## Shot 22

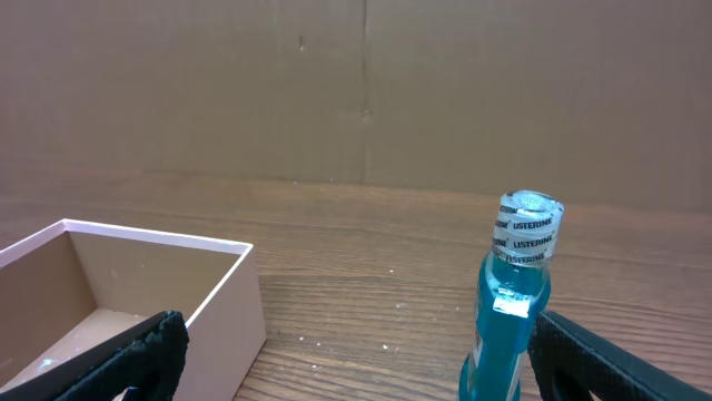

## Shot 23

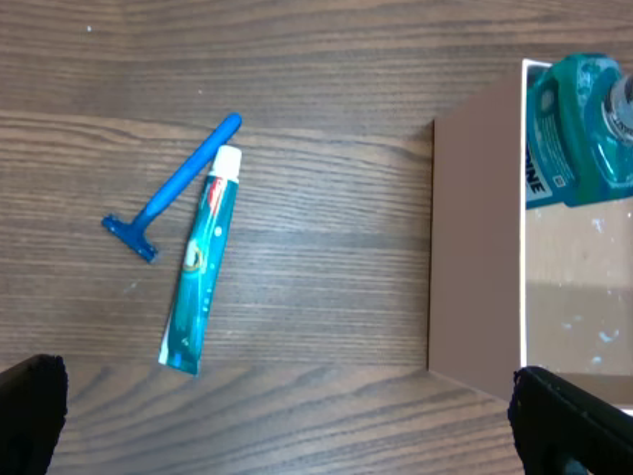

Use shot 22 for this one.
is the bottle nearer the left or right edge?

Right

